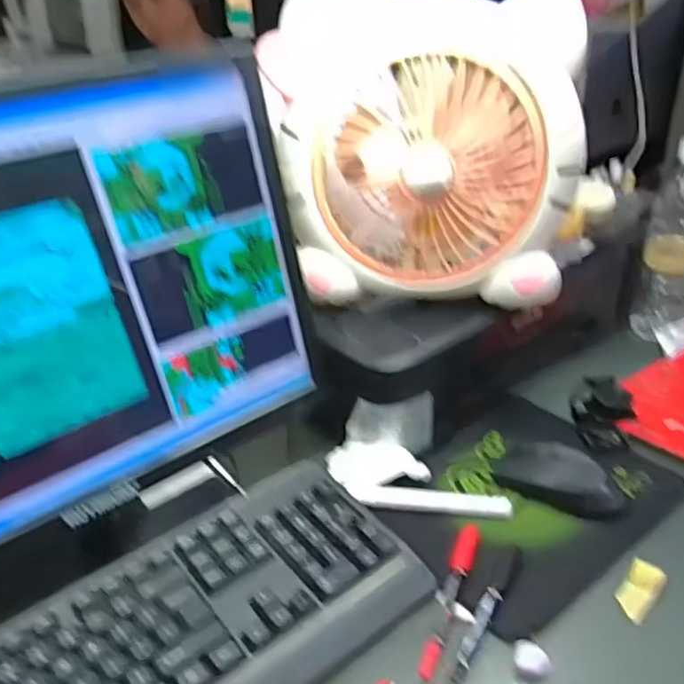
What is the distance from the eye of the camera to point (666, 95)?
1.68 meters

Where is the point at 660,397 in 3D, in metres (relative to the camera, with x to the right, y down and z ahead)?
(0.334, 0.061, 0.650)

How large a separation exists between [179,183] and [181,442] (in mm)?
197

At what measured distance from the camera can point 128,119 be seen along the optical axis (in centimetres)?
44.5

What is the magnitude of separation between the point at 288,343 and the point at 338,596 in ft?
0.71

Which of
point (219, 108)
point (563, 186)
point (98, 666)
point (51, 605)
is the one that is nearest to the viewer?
point (98, 666)

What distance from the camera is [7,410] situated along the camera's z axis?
0.43 metres

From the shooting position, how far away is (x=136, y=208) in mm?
454

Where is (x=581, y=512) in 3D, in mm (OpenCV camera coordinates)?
(206, 148, 524)

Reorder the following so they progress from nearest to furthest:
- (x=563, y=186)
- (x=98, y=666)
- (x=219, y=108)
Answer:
1. (x=98, y=666)
2. (x=219, y=108)
3. (x=563, y=186)

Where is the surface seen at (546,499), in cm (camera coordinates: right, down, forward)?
(17.7, 13.9, 53.0)

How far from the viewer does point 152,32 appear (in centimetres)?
157.2

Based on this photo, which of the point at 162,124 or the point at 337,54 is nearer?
the point at 162,124

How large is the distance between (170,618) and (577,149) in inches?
18.90

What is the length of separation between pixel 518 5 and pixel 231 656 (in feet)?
1.68

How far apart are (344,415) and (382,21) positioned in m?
0.32

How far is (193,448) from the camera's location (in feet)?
1.71

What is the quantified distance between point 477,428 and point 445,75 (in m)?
0.33

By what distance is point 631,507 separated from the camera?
1.739 feet

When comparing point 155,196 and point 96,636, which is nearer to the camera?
point 96,636

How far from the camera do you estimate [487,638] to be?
424 millimetres

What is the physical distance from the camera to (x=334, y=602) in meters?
0.43
